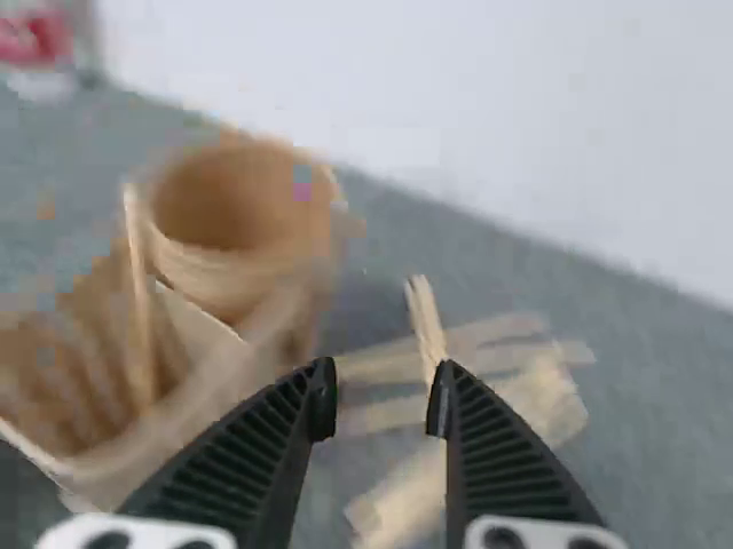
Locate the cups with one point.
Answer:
(235, 222)

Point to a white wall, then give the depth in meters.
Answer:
(514, 103), 0.440 meters

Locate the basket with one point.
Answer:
[99, 442]

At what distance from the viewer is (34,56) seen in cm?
50.1

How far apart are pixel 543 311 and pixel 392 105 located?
228mm

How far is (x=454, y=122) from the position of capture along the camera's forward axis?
46.9cm

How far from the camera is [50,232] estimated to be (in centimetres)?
40.9

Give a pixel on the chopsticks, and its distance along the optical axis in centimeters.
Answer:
(428, 325), 41.4 centimeters

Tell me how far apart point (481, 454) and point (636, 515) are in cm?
31.4

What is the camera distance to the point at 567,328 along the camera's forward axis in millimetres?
434

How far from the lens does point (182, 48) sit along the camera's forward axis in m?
0.506

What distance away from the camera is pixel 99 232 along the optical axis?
16.35 inches

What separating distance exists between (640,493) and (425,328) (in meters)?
0.182

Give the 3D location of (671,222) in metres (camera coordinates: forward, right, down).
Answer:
(0.469, 0.277, -0.045)

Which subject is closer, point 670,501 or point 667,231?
point 670,501

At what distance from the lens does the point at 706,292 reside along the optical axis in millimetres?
488

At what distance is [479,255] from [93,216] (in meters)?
0.333

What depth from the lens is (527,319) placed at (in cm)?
43.5

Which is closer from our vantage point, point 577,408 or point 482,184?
point 577,408

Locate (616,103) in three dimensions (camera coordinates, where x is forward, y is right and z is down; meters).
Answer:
(0.415, 0.201, -0.135)
